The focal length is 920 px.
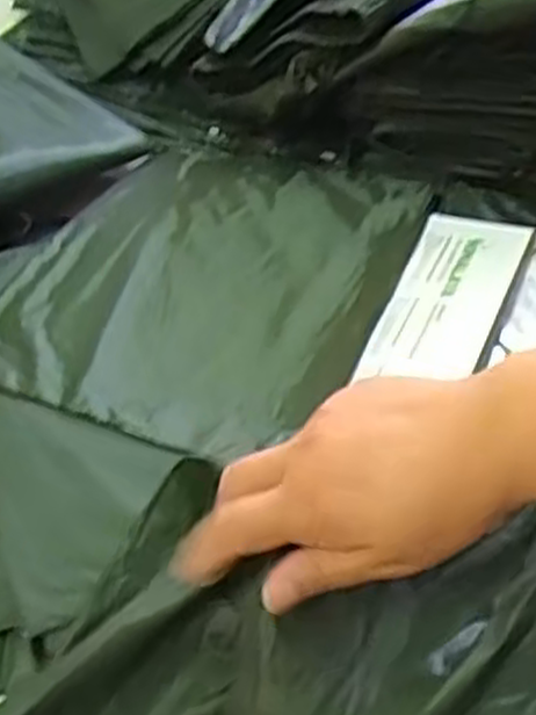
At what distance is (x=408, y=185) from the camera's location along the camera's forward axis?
0.629m

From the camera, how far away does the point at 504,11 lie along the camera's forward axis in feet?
1.780

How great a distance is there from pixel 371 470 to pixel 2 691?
0.690 ft

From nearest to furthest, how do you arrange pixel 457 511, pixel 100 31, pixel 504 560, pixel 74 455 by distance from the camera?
pixel 457 511 → pixel 504 560 → pixel 74 455 → pixel 100 31

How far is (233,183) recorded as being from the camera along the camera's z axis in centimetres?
64.6

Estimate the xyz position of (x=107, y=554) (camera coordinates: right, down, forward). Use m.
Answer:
(-0.079, 0.096, 0.451)

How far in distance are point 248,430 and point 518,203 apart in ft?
0.835

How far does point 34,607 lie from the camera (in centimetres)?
44.5

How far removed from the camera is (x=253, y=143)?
0.696 metres

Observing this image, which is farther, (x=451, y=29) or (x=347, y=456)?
(x=451, y=29)

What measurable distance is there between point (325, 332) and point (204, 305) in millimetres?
77

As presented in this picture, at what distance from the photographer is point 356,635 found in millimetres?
395

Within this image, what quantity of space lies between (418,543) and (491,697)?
0.070 metres

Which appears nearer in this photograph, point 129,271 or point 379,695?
point 379,695

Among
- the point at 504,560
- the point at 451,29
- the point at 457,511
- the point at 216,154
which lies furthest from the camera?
the point at 216,154

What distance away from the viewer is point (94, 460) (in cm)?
49.0

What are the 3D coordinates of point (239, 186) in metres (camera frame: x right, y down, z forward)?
(-0.020, -0.121, 0.643)

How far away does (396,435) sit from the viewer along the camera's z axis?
36.2 centimetres

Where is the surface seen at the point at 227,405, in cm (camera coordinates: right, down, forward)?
(-2.2, 2.6, 51.1)

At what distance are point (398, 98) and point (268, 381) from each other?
225mm

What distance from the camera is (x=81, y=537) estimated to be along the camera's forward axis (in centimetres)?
45.9

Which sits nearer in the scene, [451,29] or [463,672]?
[463,672]
